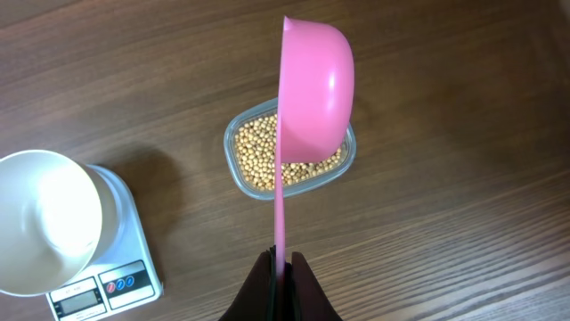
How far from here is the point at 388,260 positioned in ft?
1.367

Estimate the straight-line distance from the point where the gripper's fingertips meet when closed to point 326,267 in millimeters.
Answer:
351

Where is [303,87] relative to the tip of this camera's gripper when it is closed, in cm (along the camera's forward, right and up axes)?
(1.3, 0.8, 6.2)

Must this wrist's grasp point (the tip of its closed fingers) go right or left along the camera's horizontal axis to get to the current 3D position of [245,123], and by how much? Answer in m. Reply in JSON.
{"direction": "left", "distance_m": 0.048}

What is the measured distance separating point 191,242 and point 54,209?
19.1 cm

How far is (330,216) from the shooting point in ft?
1.394

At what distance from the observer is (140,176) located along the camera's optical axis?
43.8 cm

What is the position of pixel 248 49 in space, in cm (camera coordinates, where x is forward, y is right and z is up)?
(45.6, -5.2, 17.4)

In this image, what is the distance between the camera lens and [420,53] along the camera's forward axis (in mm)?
447

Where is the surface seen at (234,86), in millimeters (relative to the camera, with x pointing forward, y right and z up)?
(449, -74, 114)

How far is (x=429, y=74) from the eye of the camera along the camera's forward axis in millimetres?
443

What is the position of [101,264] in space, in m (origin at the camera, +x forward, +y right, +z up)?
(0.402, -0.254, -0.147)

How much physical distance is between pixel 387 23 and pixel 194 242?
450 millimetres

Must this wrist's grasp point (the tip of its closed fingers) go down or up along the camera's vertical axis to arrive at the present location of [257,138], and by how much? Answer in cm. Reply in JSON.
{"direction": "up", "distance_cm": 6.3}

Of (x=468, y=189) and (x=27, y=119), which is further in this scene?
(x=27, y=119)

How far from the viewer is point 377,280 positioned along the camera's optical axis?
0.414m

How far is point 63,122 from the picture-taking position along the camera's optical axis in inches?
17.74

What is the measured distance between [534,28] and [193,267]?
63.9 cm

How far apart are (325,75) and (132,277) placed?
1.388 feet

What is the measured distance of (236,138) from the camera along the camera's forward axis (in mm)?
378

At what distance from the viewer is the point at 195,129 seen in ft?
1.456

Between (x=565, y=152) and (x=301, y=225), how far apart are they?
0.408 m

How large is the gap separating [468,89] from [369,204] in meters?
0.235

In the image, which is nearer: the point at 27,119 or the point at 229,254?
the point at 229,254
